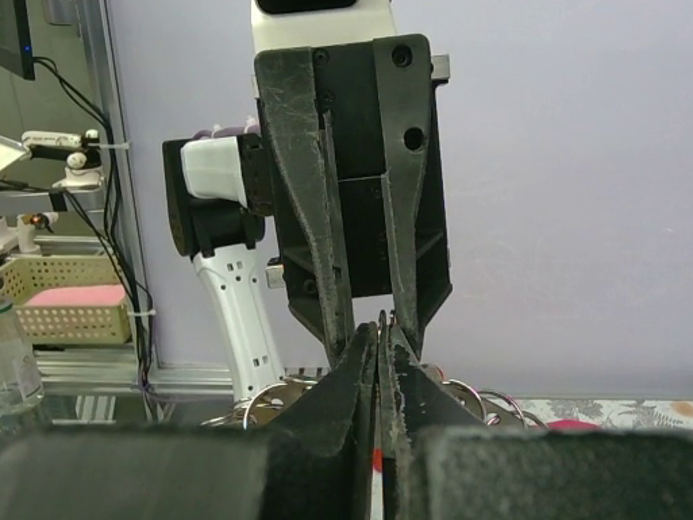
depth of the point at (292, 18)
About 0.210 meters.
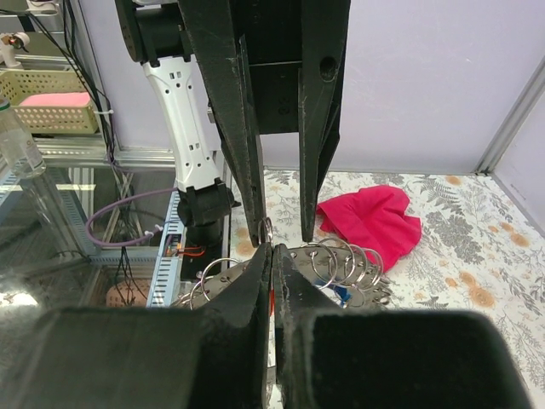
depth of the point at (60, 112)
About 0.832 meters.
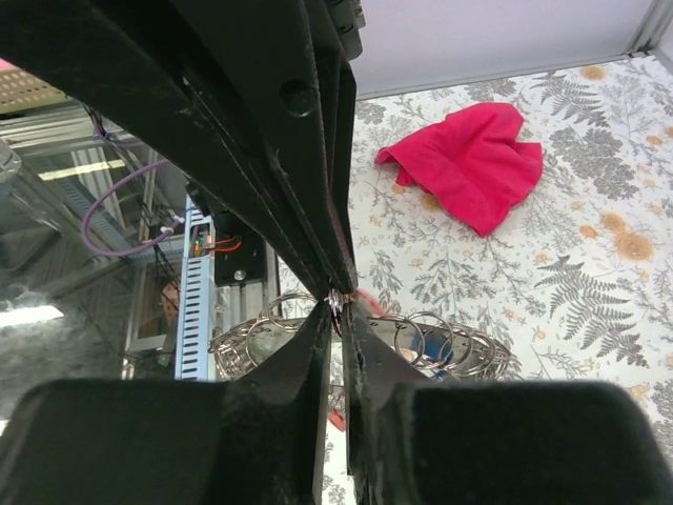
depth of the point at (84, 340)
About 0.523 meters.
